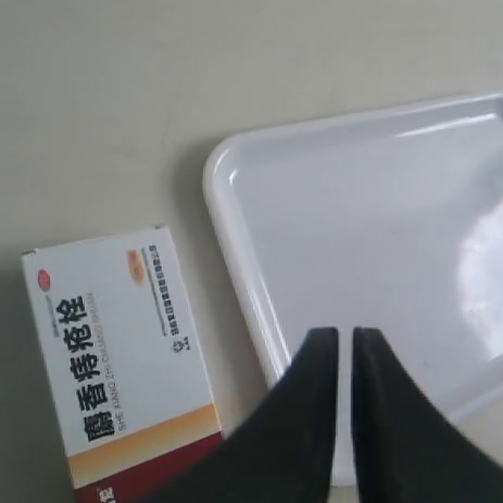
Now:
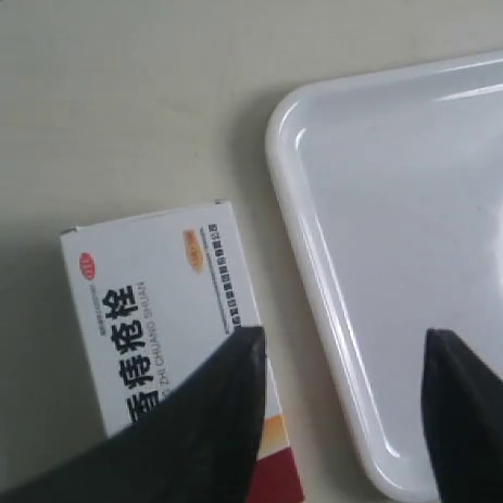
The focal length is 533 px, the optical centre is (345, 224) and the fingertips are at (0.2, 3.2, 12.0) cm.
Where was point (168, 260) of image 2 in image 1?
[114, 275]
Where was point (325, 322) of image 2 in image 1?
[257, 329]
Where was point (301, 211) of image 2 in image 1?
[235, 238]
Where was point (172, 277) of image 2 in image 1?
[117, 289]
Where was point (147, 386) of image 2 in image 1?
[94, 379]
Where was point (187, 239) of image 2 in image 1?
[130, 258]
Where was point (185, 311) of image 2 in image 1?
[128, 317]
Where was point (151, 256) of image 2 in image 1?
[99, 272]
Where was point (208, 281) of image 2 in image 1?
[148, 292]
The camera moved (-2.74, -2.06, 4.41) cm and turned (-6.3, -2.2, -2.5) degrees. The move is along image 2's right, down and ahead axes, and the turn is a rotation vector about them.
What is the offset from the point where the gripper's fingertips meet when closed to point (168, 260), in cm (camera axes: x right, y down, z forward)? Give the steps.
In image 1: (114, 275)
Lens distortion: small
Corrected for the turn = (114, 275) rotated by (6.3, 2.2, 2.5) degrees = (138, 206)
Parallax in y = 206 - 260 = -54 px
Pixels from centre = 206 - 224 = -18 px
Depth = (focal length × move down - pixels from centre × move ahead) / parallax = (533 × (-2.06) - (-18) × 4.41) / (-54) = (-1097.98 - (-79.38)) / (-54) = -1018.6 / (-54) = 18.9 cm
Right of the camera = (x - centre x) × depth / focal length = (168 - 345) × 18.9 / 533 = -6.3 cm
Down from the camera = (y - centre y) × depth / focal length = (260 - 224) × 18.9 / 533 = 1.3 cm
Offset = (right, down, depth) - fingertips = (-6.3, 1.3, 18.9) - (0.2, 3.2, 12.0) = (-6.5, -1.9, 6.9) cm
Between the fingers? no
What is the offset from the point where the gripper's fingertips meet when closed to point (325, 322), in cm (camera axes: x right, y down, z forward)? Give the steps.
In image 1: (257, 329)
Lens distortion: small
Corrected for the turn = (257, 329) rotated by (6.3, 2.2, 2.5) degrees = (276, 265)
Parallax in y = 265 - 322 = -57 px
Pixels from centre = 265 - 224 = 41 px
Depth = (focal length × move down - pixels from centre × move ahead) / parallax = (533 × (-2.06) - 41 × 4.41) / (-57) = (-1097.98 - 180.81) / (-57) = -1278.79 / (-57) = 22.4 cm
Right of the camera = (x - centre x) × depth / focal length = (325 - 345) × 22.4 / 533 = -0.8 cm
Down from the camera = (y - centre y) × depth / focal length = (322 - 224) × 22.4 / 533 = 4.1 cm
Offset = (right, down, depth) - fingertips = (-0.8, 4.1, 22.4) - (0.2, 3.2, 12.0) = (-1.0, 0.9, 10.4) cm
Between the fingers? no
